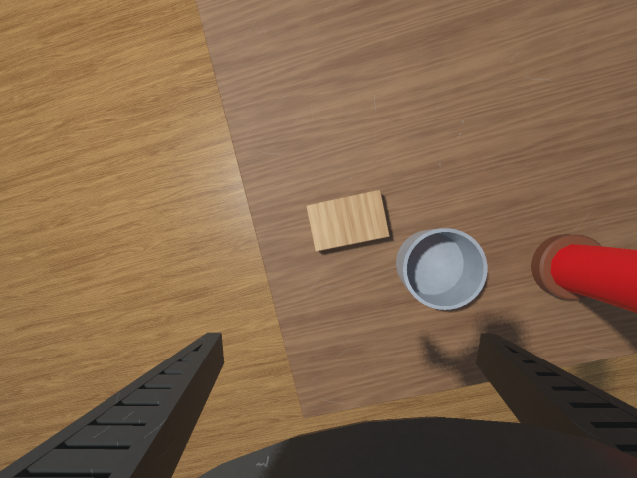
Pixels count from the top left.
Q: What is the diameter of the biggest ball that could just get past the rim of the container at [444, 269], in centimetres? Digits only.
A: 9.4
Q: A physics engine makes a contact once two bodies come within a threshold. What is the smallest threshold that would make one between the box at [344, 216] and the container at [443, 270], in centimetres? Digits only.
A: 2.4
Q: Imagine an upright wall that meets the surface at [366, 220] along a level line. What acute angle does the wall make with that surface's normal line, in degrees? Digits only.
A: 0
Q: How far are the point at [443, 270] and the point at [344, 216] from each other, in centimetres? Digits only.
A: 16.4
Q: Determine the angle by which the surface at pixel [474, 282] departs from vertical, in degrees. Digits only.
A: 3
